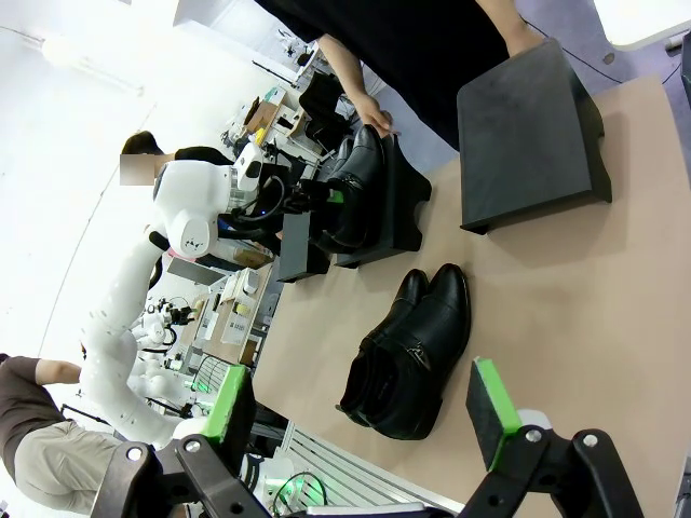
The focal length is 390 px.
the spot at 166,28 distance from viewpoint (feet):
12.3
measured distance the spot at 200,69 to the spot at 166,28 (feet):
2.8
the spot at 95,114 depth value (feet):
14.6
